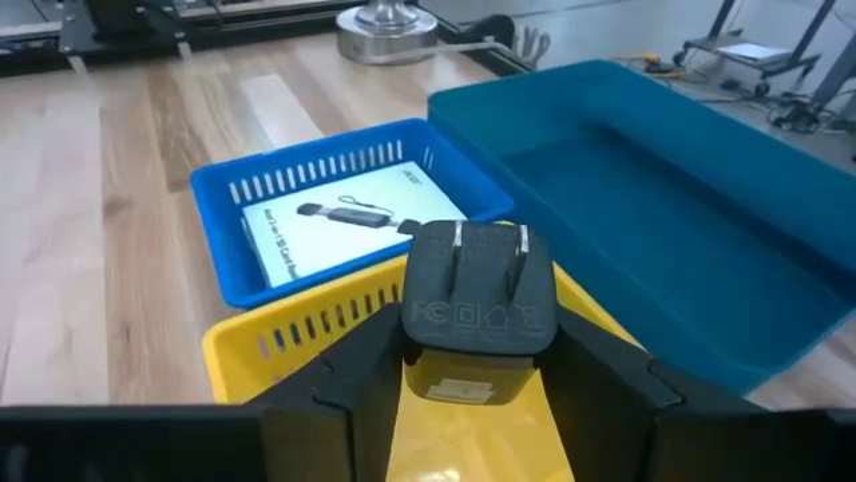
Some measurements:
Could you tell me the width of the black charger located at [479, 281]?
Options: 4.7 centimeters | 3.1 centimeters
3.1 centimeters
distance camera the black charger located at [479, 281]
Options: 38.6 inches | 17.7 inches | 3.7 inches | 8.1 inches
3.7 inches
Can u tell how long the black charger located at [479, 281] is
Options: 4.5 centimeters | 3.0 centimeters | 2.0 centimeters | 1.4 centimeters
4.5 centimeters
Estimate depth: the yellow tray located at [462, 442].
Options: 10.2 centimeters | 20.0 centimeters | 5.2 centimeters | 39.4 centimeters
20.0 centimeters
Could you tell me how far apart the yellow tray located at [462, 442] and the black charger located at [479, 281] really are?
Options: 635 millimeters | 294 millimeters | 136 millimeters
136 millimeters
